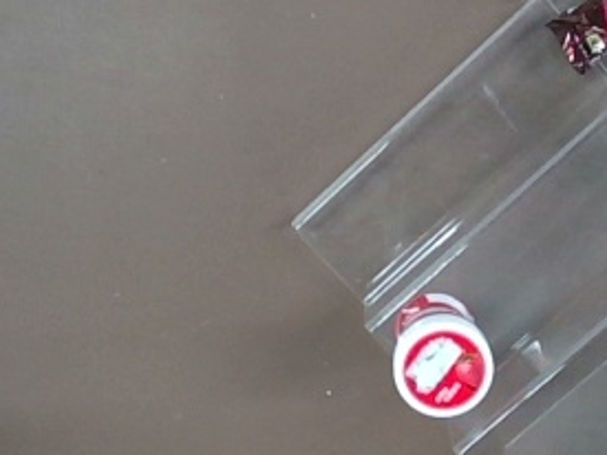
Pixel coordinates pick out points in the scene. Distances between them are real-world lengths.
The vector from pixel (594, 111) to pixel (594, 219) has a length of 75 millimeters.
The Euclidean distance from pixel (550, 204) to pixel (9, 213) measures 377 millimeters.
The vector from pixel (491, 233) to pixel (566, 58) has a length of 128 millimeters.
The scene depth at pixel (9, 213) is 633 millimeters.
The camera sees pixel (550, 204) at a depth of 597 millimeters.
Pixel (491, 233) sits 603 millimeters from the camera.
